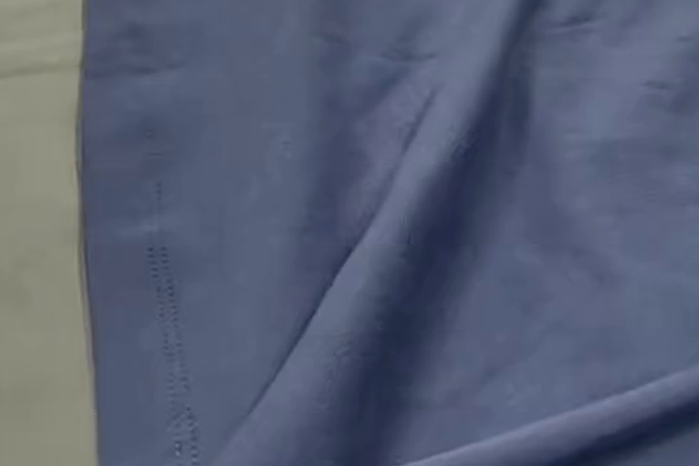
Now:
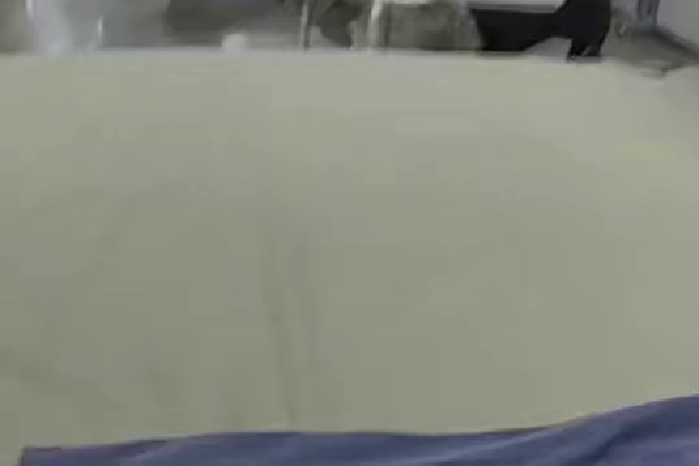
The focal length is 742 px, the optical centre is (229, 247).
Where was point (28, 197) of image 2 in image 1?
out of view
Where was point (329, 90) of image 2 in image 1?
out of view
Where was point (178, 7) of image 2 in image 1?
out of view
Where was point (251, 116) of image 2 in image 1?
out of view
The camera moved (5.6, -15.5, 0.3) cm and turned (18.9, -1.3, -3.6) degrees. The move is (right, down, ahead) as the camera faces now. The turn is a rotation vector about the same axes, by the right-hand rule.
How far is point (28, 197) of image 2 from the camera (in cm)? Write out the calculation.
Same point in image 1: out of view, so can't triangulate
Depth: about 60.4 cm
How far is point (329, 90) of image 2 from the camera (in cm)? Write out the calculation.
Same point in image 1: out of view, so can't triangulate
Depth: about 86.0 cm
